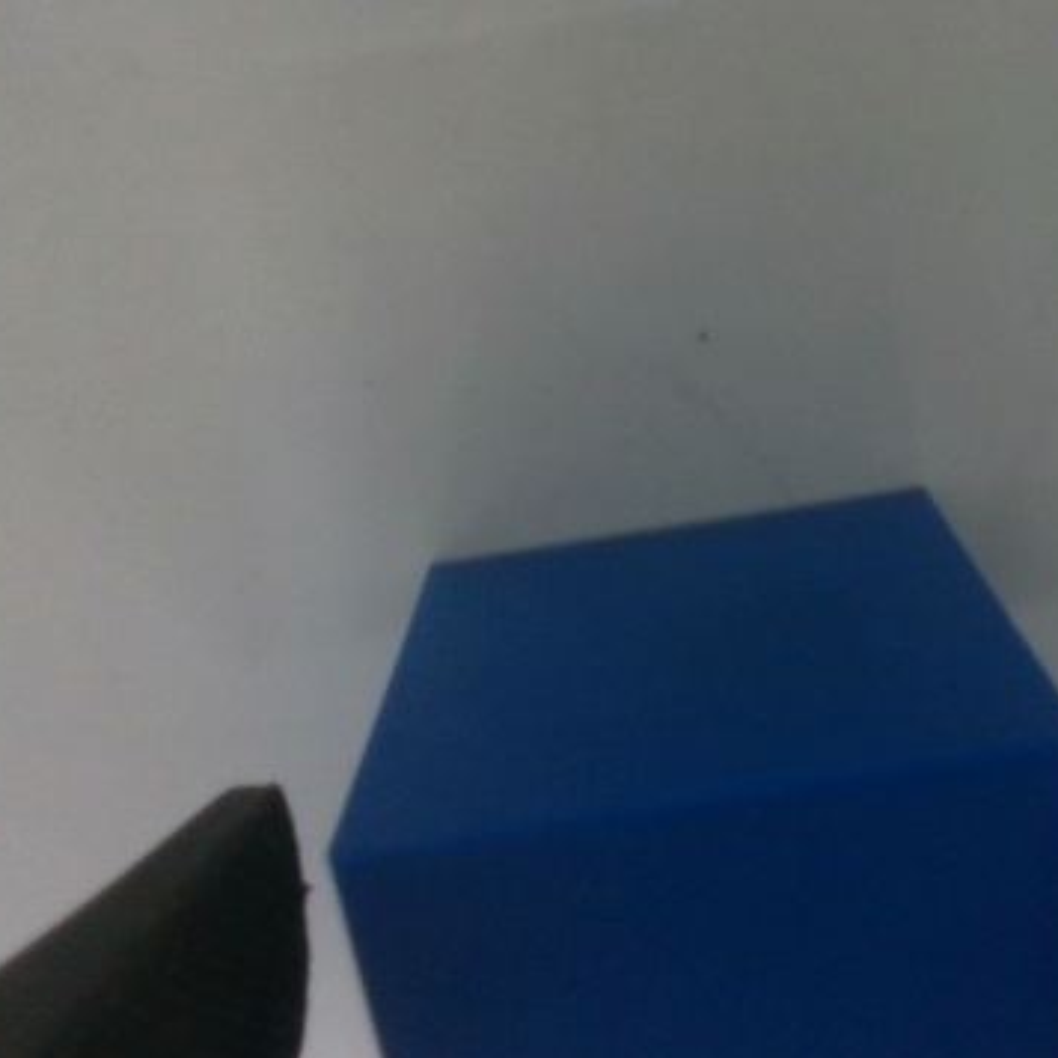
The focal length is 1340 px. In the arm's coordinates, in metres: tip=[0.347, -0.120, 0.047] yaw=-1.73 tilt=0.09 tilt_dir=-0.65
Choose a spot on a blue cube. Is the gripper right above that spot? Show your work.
Blue cube: at (717, 777)
Spot straight below the gripper: (728, 864)
Gap right in the picture ≈ -0.001 m
Gap up in the picture ≈ 0.021 m
Picture right, in the arm's axes = (cos(yaw), sin(yaw)) = (cos(-1.73), sin(-1.73)) = (-0.159, -0.987)
Picture up, in the arm's axes = (-sin(yaw), cos(yaw)) = (0.987, -0.159)
Move = gap right × picture right + gap up × picture up = -0.001 × (-0.159, -0.987) + 0.021 × (0.987, -0.159) = (0.021, -0.002) m
Goal = tip + move = (0.347, -0.120) + (0.021, -0.002) = (0.368, -0.122) m
Distance to move = √(0.021² + (-0.002)²) = 0.021 m
Lined up (within 0.02 m)? 0.021 ≥ 0.02, so no
